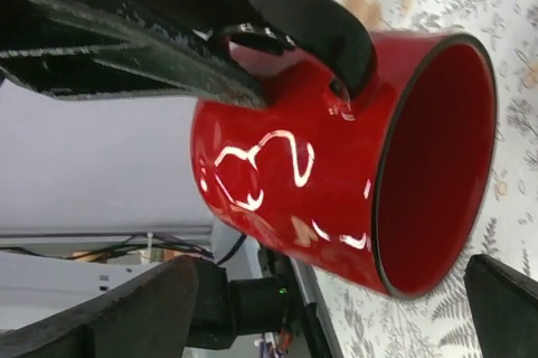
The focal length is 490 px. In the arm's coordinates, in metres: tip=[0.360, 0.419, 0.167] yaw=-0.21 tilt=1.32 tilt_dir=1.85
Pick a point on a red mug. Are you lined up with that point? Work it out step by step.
Red mug: pixel (347, 180)
Spot straight below the gripper: (407, 263)
Error right in the picture: about 0.025 m, ignoring height (the point only appears left of the landing spot because of the viewpoint)
Error up in the picture: about 0.021 m
Picture right, in the arm's axes = (cos(yaw), sin(yaw)) = (cos(-0.21), sin(-0.21)) = (0.978, -0.208)
Picture up, in the arm's axes = (-sin(yaw), cos(yaw)) = (0.208, 0.978)
Move = error right * picture right + error up * picture up = 0.025 * (0.978, -0.208) + 0.021 * (0.208, 0.978) = (0.029, 0.015) m
Goal = tip + move = (0.360, 0.419) + (0.029, 0.015) = (0.389, 0.434) m
Distance to move = sqrt(0.029^2 + 0.015^2) = 0.033 m
Lined up (within 0.02 m)? 0.033 >= 0.02, so no
